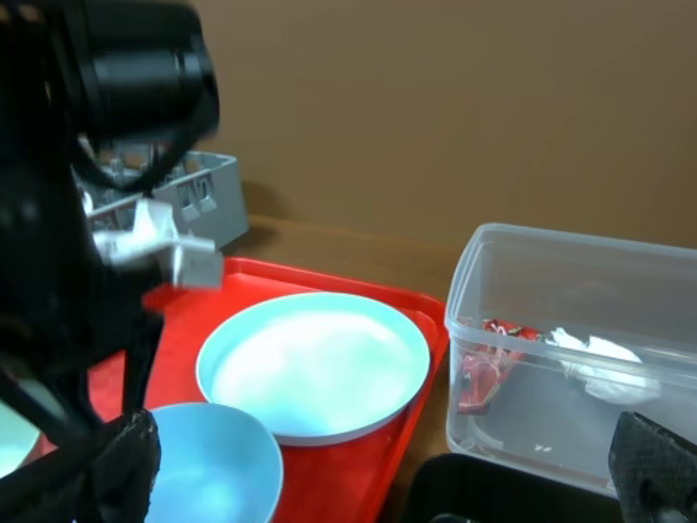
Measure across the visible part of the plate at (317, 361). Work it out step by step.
Actual size ≈ 18.1 cm
Edge pixels: (196, 369), (427, 369)
Size in pixels = 427 − 196 = 231 px
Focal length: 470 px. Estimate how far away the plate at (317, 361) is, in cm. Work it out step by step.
Depth = focal length × actual size ÷ size in pixels = 470 × 18.1 ÷ 231 = 36.8 cm
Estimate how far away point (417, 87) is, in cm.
56.8
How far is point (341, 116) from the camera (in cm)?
61.4
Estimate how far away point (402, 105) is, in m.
0.583
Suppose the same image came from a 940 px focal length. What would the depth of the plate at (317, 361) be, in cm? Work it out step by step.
Depth = focal length × actual size ÷ size in pixels = 940 × 18.1 ÷ 231 = 73.7 cm
